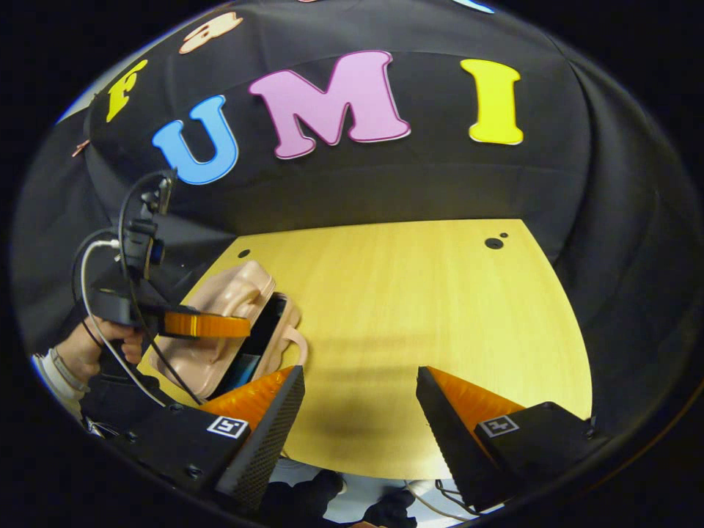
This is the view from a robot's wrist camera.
- How much farther from the camera is point [270, 206] than point [349, 283]?
- 16.6 cm
- Can you tell me which is farther away, point [534, 243] or point [392, 389]?
- point [534, 243]
- Give me the depth of point [531, 303].
- 39.6 cm
- Can you tell how far point [543, 231] is from the camera?
- 61.4 cm
- Camera distance of point [292, 162]?
- 61.0 cm
- How far is point [543, 231] to point [534, 243]?
- 17.3 cm
